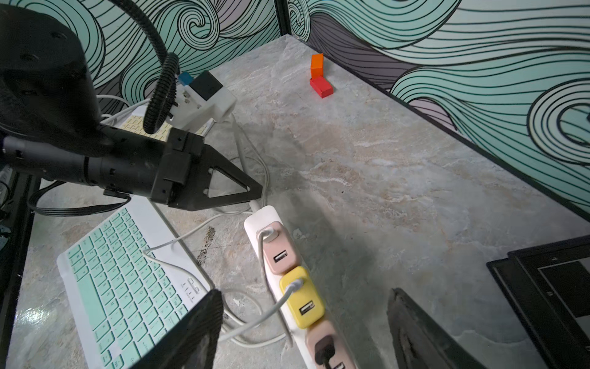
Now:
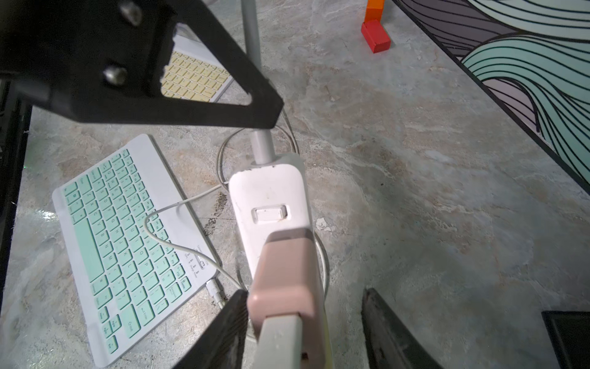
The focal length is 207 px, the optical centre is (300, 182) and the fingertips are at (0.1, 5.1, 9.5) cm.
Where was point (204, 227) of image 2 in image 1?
[197, 258]
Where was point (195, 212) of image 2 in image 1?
[188, 247]
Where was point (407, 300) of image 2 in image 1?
[378, 280]
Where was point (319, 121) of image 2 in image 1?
[286, 154]
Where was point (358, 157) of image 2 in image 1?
[320, 175]
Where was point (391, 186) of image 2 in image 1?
[349, 192]
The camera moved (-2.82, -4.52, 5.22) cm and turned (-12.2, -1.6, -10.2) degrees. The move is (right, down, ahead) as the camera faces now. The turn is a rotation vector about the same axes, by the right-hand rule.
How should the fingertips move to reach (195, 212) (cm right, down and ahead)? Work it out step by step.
Match in image 1: (188, 247)
Lens distortion: small, but non-square pixels can throw off triangulation
Estimated depth ~ 28.2 cm
Right of the camera ~ -14.3 cm
Down from the camera ~ 3.8 cm
Offset = (right, down, depth) - fingertips = (-14.3, 3.8, 28.2) - (0.1, 5.1, 9.5) = (-14.4, -1.3, 18.7) cm
Between the fingers? no
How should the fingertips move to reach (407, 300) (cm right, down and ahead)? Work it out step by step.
Match in image 1: (378, 280)
Lens distortion: small
With the camera's turn undone = (378, 280) rotated by (12.2, 1.6, 10.2) degrees = (365, 243)
Disparity in y = 243 - 300 = -57 px
Pixels from centre = 243 - 182 = 61 px
Depth = (focal length * move down - pixels from centre * move ahead) / disparity = (207 * (-4.52) - 61 * 5.22) / (-57) = (-935.64 - 318.42) / (-57) = -1254.06 / (-57) = 22.0 cm
Right of the camera ~ 11.5 cm
Down from the camera ~ 11.8 cm
Offset = (right, down, depth) - fingertips = (11.5, 11.8, 22.0) - (0.1, 5.1, 9.5) = (11.4, 6.7, 12.5) cm
Between the fingers? no
